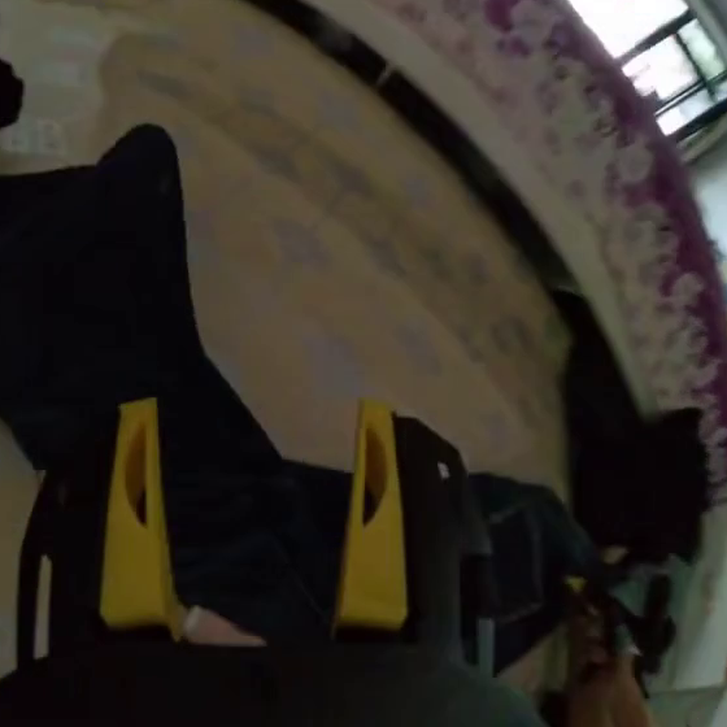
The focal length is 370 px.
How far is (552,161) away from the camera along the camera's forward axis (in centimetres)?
70.4

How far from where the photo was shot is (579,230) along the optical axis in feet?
2.59

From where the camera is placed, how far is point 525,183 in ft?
2.50

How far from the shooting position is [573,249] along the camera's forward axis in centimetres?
82.9

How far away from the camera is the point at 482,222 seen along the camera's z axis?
0.90 m

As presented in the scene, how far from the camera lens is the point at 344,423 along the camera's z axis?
476 mm

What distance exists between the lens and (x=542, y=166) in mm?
720
